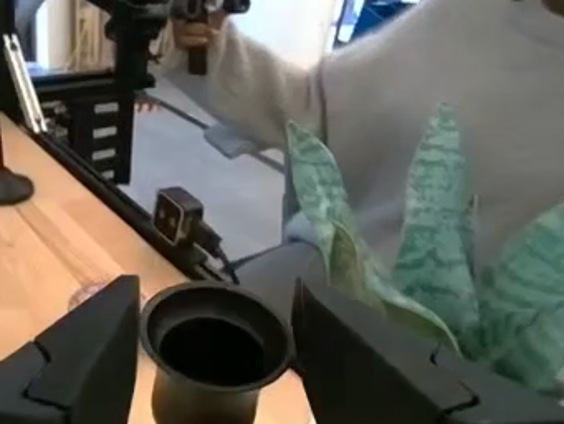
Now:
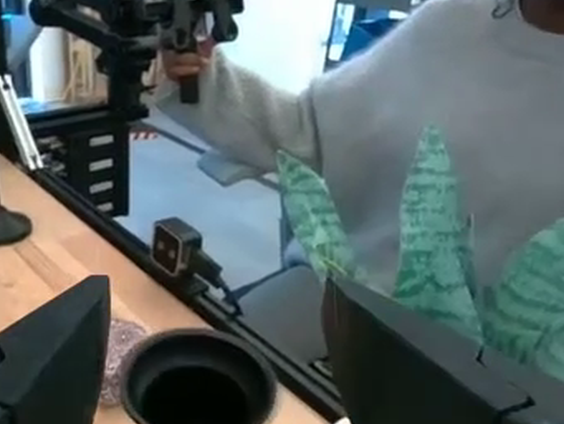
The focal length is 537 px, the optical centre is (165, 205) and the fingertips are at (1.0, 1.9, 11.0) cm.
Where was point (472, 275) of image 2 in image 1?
[472, 254]
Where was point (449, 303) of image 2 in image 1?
[447, 280]
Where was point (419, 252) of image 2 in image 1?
[422, 227]
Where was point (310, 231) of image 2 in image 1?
[315, 202]
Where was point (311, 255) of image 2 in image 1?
[317, 225]
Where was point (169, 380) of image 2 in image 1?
[188, 330]
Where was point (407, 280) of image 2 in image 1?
[409, 254]
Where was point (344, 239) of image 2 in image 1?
[348, 212]
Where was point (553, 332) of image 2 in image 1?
[548, 310]
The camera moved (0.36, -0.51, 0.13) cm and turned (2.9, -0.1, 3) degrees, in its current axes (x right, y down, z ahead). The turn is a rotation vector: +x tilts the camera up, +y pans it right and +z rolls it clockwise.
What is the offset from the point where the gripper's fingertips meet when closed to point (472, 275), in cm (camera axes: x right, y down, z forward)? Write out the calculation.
In image 1: (472, 254)
Lens distortion: small, but the shift is too small to rely on once the turn is undone
Depth by eye ≈ 25.7 cm
Right of the camera = (x - centre x) * depth / focal length = (472 - 165) * 25.7 / 537 = 14.7 cm
Down from the camera = (y - centre y) * depth / focal length = (275 - 205) * 25.7 / 537 = 3.4 cm
From the fingertips = (right, down, depth) - fingertips = (14.7, 3.4, 25.7) - (1.0, 1.9, 11.0) = (13.7, 1.5, 14.7) cm
If I closed now, would that point be between the fingertips? no
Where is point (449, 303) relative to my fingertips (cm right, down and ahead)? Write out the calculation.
In image 1: (447, 280)
Lens distortion: small, but the shift is too small to rely on once the turn is undone
Depth by eye ≈ 23.5 cm
Right of the camera = (x - centre x) * depth / focal length = (449 - 165) * 23.5 / 537 = 12.4 cm
Down from the camera = (y - centre y) * depth / focal length = (303 - 205) * 23.5 / 537 = 4.3 cm
From the fingertips = (right, down, depth) - fingertips = (12.4, 4.3, 23.5) - (1.0, 1.9, 11.0) = (11.4, 2.4, 12.5) cm
If I closed now, would that point be between the fingertips? no
